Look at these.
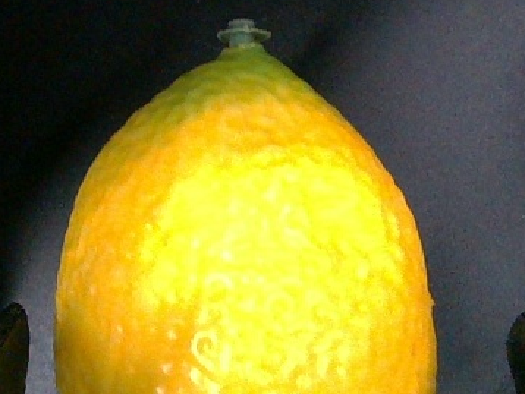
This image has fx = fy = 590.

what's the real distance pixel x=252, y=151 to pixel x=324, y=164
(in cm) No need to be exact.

1cm

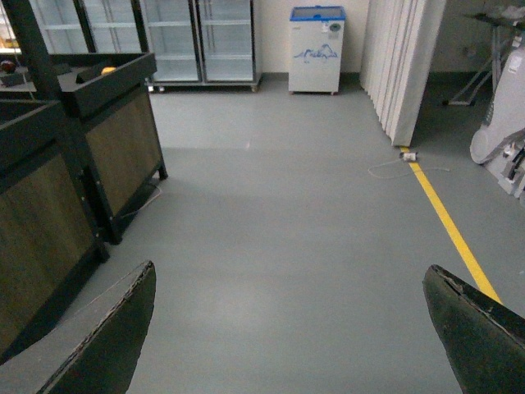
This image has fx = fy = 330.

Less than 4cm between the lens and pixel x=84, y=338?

No

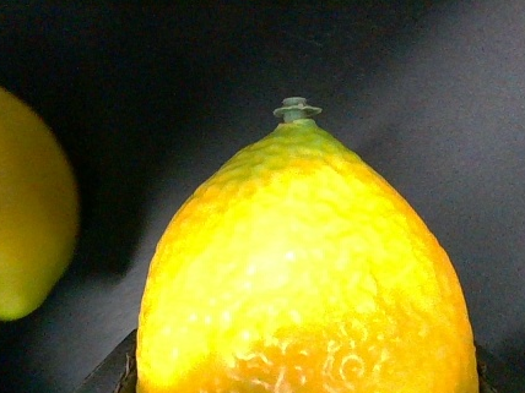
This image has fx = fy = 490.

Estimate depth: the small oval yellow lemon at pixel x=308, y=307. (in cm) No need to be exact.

7cm

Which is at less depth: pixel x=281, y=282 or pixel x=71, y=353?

Pixel x=281, y=282

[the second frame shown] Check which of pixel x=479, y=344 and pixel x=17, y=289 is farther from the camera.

Pixel x=17, y=289

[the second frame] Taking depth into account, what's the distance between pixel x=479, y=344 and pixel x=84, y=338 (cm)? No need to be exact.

9cm

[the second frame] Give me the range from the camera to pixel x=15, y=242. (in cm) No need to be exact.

96cm

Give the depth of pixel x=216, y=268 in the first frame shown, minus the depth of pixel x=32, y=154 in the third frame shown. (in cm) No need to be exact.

-7cm

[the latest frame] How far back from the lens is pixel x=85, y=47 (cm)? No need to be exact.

17cm

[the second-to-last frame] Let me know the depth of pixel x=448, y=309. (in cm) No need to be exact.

9cm

